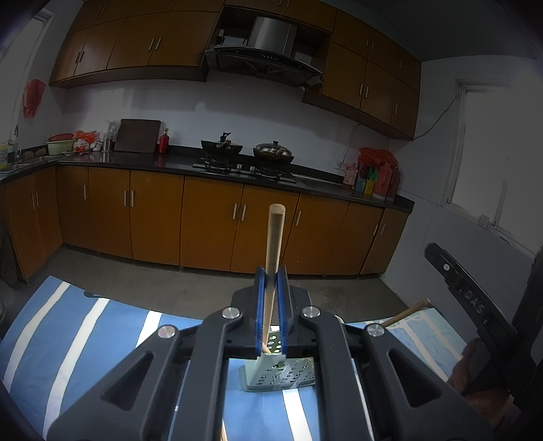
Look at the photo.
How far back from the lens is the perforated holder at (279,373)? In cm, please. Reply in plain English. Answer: I'd say 23.8 cm.
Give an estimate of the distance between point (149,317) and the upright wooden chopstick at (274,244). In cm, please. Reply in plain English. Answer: approx 38.7 cm
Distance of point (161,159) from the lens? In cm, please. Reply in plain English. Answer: The camera is 131.1 cm from point (161,159).
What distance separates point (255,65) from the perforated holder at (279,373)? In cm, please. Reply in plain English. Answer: Somewhere around 171.2 cm.
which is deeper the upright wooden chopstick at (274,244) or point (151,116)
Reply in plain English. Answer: My answer is point (151,116).
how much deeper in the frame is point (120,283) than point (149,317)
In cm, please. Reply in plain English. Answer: 75.6 cm more distance.
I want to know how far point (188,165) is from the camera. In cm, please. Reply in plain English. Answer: Point (188,165) sits about 129.2 cm away.
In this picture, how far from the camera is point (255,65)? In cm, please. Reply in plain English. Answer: That's 124.1 cm.
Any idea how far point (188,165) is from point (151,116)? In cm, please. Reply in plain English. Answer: Roughly 73.9 cm in a straight line.
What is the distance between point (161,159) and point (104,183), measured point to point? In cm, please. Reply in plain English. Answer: My estimate is 45.6 cm.
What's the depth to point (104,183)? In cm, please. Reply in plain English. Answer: 104.9 cm from the camera.
